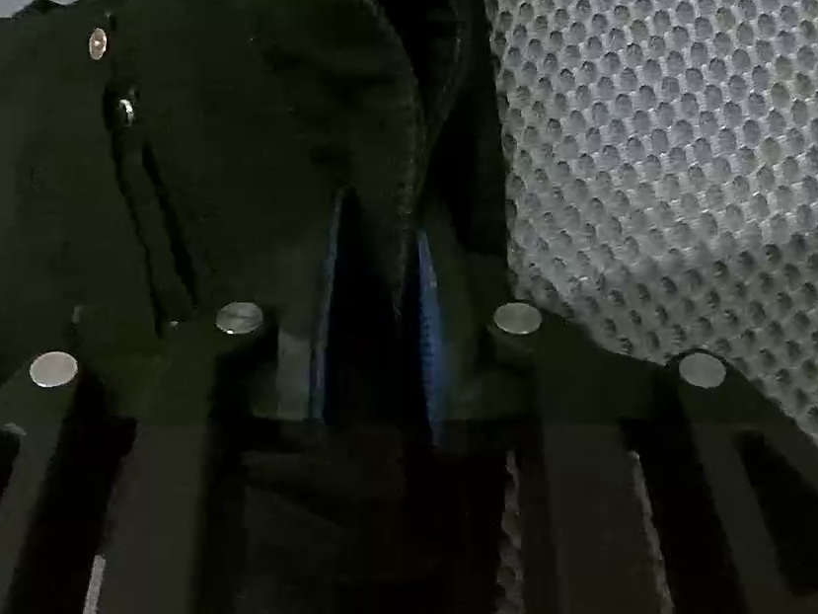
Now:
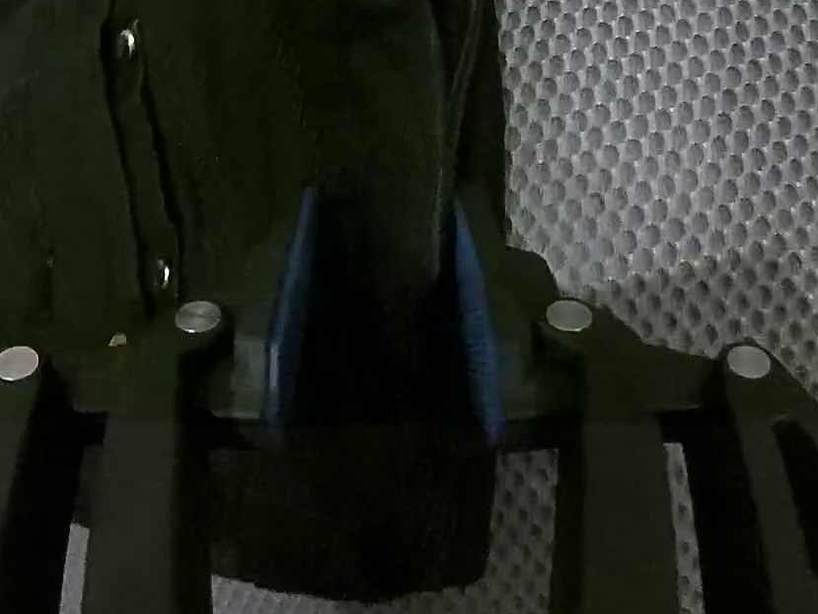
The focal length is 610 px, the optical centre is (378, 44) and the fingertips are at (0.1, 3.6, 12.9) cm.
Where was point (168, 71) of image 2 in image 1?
[165, 132]
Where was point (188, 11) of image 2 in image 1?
[183, 64]
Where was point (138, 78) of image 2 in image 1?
[139, 140]
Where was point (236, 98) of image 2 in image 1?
[232, 145]
